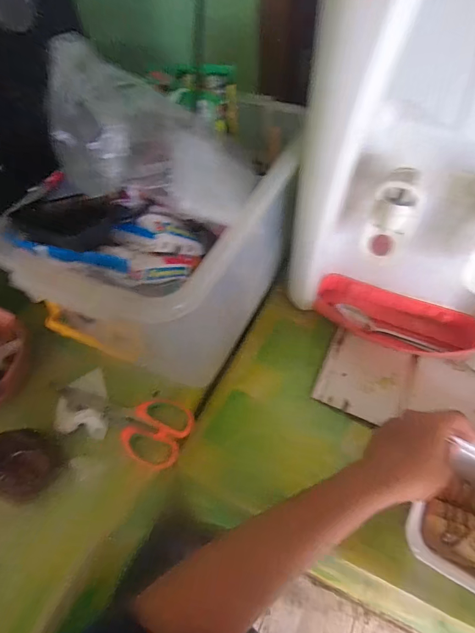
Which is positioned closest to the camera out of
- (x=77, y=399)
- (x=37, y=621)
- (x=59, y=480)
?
(x=37, y=621)

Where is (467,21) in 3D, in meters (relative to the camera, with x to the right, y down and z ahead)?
(0.141, -0.181, 0.222)

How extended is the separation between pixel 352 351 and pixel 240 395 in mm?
172

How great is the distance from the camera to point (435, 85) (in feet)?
0.832

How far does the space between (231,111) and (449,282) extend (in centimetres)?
33.6

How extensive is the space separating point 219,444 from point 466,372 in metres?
0.338

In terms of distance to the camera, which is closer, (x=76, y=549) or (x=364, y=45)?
(x=364, y=45)

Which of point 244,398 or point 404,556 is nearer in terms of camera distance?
point 404,556

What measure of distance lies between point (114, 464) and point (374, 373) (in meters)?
0.344

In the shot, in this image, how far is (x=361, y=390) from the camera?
18.58 inches

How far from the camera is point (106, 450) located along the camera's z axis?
41.5 centimetres

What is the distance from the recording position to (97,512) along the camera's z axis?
0.389 meters

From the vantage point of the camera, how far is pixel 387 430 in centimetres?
36.6

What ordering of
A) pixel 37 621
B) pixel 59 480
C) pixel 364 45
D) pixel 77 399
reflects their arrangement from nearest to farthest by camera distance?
pixel 364 45
pixel 37 621
pixel 59 480
pixel 77 399

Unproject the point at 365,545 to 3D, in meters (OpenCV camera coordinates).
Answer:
(0.128, 0.230, 0.363)

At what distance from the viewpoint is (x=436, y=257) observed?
41.8 centimetres

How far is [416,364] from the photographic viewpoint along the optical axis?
49.2cm

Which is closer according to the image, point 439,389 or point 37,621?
point 37,621

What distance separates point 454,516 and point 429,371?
0.180 meters

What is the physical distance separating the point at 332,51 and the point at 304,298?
0.294 m

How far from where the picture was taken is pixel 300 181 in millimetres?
388

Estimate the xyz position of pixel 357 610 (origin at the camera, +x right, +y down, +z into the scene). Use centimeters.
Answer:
(30.0, 73.8, 90.8)

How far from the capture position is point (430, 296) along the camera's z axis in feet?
1.517
